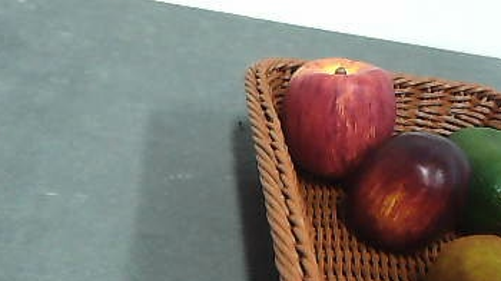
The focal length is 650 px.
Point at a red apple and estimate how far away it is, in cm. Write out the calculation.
Pixel: (338, 105)
Endpoints: (339, 59), (339, 178)
Span in pixels = 178 - 59 = 119 px
Physical span ≈ 7.2 cm
Distance = focal length × physical span / span in pixels = 650 × 7.2 / 119 = 39.3 cm
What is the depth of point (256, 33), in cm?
67.3
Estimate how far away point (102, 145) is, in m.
0.416
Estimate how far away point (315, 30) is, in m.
0.715
